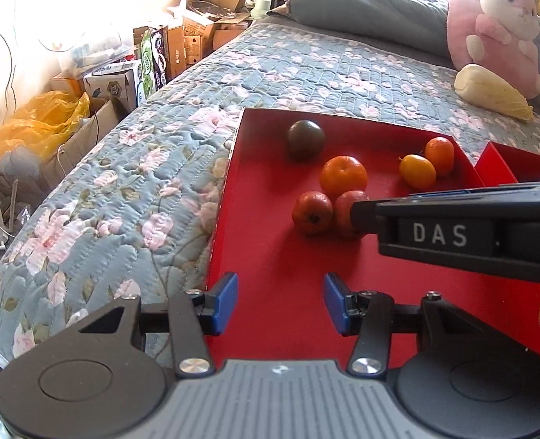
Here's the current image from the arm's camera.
distance camera the surface at (x=255, y=256)
A) 0.20 m
B) 0.12 m
-> A
If I'm looking through this camera, how far away is the surface at (x=79, y=227)?
A) 0.55 m
B) 0.20 m
C) 0.33 m
D) 0.90 m
-> B
Does the surface at (x=451, y=16) fall at a range of less than 0.22 m from the camera?
A) Yes
B) No
-> B
What's the z-distance of the surface at (x=354, y=280) from the camera?
A) 0.19 m
B) 0.08 m
C) 0.12 m
-> A
So how far is the surface at (x=255, y=256) from the surface at (x=190, y=241)? I need it in meters. No need to be exact.
-> 0.05 m.
How much greater is the camera distance to the surface at (x=102, y=57) than to the surface at (x=190, y=241)?
A) 0.67 m
B) 0.33 m
-> A
Quick one: depth of the surface at (x=458, y=173)?
A) 0.27 m
B) 0.45 m
-> A
Distance, the surface at (x=458, y=173) to the surface at (x=354, y=280)?
A) 0.30 m
B) 0.19 m
C) 0.12 m
-> B
